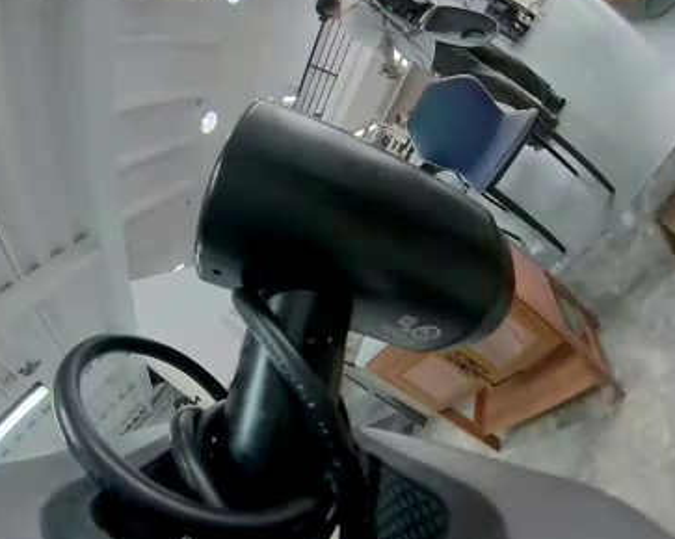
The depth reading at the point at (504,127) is 1.113 m.
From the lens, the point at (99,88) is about 1.049 m away.
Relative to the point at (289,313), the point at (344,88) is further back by 5.339 m.
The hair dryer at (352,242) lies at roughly 0.110 m from the camera.
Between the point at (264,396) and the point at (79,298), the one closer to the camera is the point at (264,396).
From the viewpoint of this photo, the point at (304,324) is 0.105 m away.
